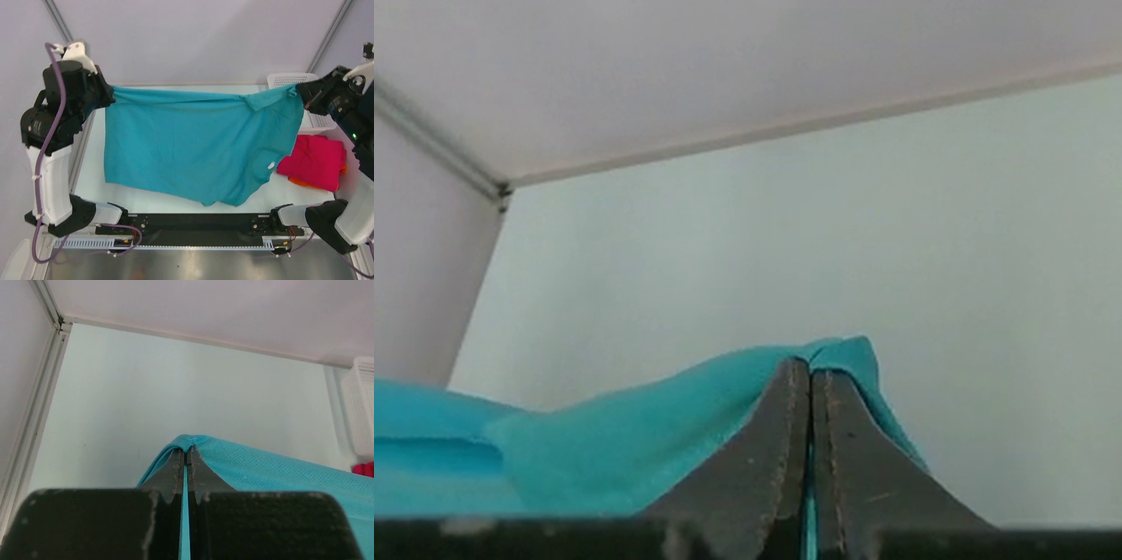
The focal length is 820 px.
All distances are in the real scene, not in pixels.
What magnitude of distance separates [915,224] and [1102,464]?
304 mm

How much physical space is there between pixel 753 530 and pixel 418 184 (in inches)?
45.60

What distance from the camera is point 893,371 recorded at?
74.7 centimetres

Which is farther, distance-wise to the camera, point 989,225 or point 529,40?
point 529,40

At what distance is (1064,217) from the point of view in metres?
0.738

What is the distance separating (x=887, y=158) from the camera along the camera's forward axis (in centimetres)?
87.4

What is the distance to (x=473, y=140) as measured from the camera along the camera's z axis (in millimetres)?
1130

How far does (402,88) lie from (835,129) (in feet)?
1.799

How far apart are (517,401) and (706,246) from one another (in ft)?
0.929

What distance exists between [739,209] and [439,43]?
392 mm

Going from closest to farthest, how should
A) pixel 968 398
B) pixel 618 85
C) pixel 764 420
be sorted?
pixel 764 420
pixel 968 398
pixel 618 85

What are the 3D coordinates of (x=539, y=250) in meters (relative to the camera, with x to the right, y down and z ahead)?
(-0.267, -0.038, 1.079)

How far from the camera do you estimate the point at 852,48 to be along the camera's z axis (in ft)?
2.778

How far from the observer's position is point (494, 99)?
103.9 cm

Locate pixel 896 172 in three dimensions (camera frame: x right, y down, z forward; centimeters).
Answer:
(15.8, -11.5, 86.0)

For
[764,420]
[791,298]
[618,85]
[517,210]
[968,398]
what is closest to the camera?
[764,420]

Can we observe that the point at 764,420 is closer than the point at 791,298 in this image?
Yes

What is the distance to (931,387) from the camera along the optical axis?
0.722 metres

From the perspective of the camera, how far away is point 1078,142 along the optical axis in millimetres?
769

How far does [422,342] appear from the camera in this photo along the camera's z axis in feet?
3.651

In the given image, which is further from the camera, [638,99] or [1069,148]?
[638,99]

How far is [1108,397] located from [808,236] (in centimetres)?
35.6

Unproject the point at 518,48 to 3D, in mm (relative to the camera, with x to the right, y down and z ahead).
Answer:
(-258, -262, 945)
